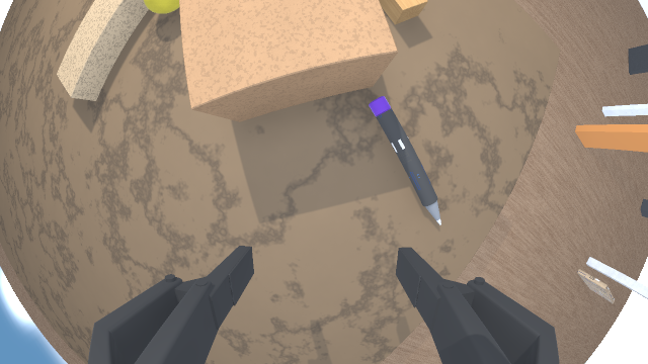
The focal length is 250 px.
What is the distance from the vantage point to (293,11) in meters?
0.127

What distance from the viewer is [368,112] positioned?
226mm

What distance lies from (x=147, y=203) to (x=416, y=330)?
1.280 m

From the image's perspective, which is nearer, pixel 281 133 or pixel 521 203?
pixel 281 133

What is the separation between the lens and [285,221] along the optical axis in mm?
242

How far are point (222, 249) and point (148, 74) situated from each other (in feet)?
0.747

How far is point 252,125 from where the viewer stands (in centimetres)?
22.9

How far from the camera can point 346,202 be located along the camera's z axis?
0.238m

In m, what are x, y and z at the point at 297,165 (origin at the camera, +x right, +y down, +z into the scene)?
(-0.026, -0.016, 0.234)

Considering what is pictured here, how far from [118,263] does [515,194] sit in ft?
4.593

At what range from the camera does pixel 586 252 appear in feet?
3.196

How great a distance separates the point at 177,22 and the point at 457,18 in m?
0.326

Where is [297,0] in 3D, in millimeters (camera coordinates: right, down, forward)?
(-17, -115, 125)

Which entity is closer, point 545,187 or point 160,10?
point 160,10

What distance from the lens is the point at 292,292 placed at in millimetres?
254

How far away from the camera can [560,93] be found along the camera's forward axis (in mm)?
845
